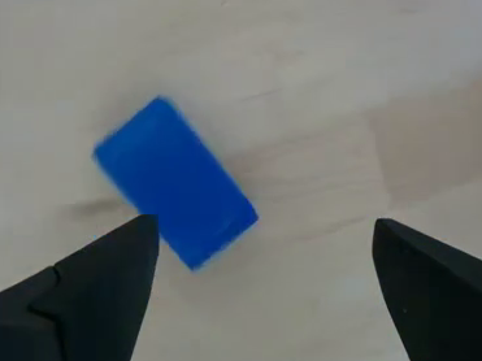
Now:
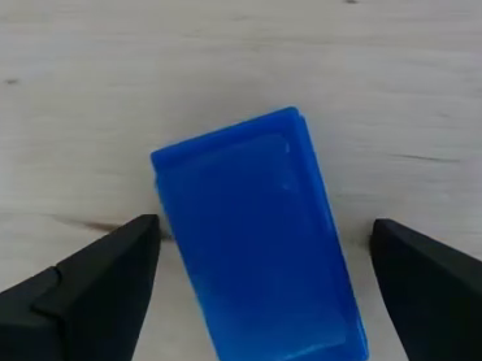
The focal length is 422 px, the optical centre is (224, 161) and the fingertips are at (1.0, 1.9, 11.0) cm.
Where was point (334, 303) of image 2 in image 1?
[231, 197]
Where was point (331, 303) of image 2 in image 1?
[230, 198]
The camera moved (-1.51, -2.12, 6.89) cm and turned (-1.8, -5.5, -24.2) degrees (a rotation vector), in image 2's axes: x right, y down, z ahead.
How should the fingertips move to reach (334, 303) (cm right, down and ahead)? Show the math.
Same point in image 1: (231, 197)
Lens distortion: small
With the camera's turn undone = (231, 197) rotated by (1.8, 5.5, 24.2) degrees = (258, 192)
Disparity in y = 192 - 303 = -111 px
Pixels from centre = 192 - 161 = 31 px
Depth = (focal length * move down - pixels from centre * move ahead) / disparity = (422 * (-2.12) - 31 * 6.89) / (-111) = (-894.64 - 213.59) / (-111) = -1108.23 / (-111) = 10.0 cm
Right of the camera = (x - centre x) * depth / focal length = (334 - 224) * 10.0 / 422 = 2.6 cm
Down from the camera = (y - centre y) * depth / focal length = (303 - 161) * 10.0 / 422 = 3.4 cm
From the fingertips = (right, down, depth) - fingertips = (2.6, 3.4, 10.0) - (1.0, 1.9, 11.0) = (1.6, 1.5, -1.0) cm
Between the fingers? maybe
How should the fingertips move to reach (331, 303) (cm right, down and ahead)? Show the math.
Same point in image 1: (230, 198)
Lens distortion: small
With the camera's turn undone = (230, 198) rotated by (1.8, 5.5, 24.2) degrees = (256, 193)
Disparity in y = 193 - 303 = -110 px
Pixels from centre = 193 - 161 = 32 px
Depth = (focal length * move down - pixels from centre * move ahead) / disparity = (422 * (-2.12) - 32 * 6.89) / (-110) = (-894.64 - 220.48) / (-110) = -1115.12 / (-110) = 10.1 cm
Right of the camera = (x - centre x) * depth / focal length = (331 - 224) * 10.1 / 422 = 2.6 cm
Down from the camera = (y - centre y) * depth / focal length = (303 - 161) * 10.1 / 422 = 3.4 cm
From the fingertips = (right, down, depth) - fingertips = (2.6, 3.4, 10.1) - (1.0, 1.9, 11.0) = (1.6, 1.5, -0.9) cm
Between the fingers? maybe
